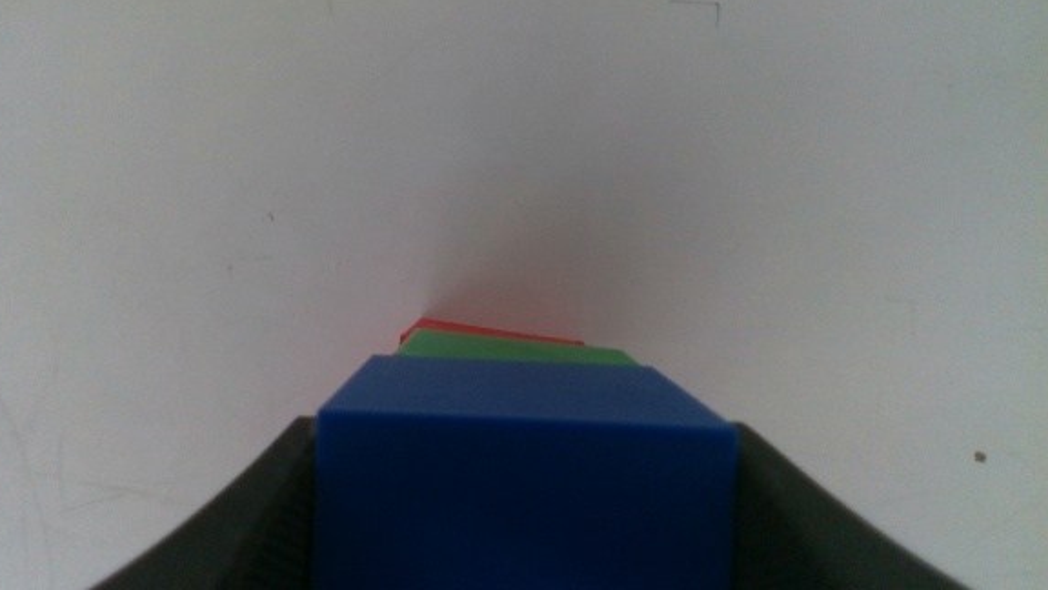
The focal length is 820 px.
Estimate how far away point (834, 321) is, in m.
0.24
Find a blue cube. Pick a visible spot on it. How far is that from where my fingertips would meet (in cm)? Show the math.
Where the fingertips would meet: at (506, 488), depth ≈ 11.9 cm
Blue cube: at (523, 474), depth ≈ 9.8 cm
Forward = object depth − fingertip depth = 9.8 − 11.9 = -2.1 cm
Right of the fingertips ≈ 0.1 cm
Down from the fingertips ≈ -0.7 cm
Distance = √(forward² + right² + down²) = √((-2.1)² + 0.1² + (-0.7)²) = 2.2 cm
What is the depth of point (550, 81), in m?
0.24
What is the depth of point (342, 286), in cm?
24.1
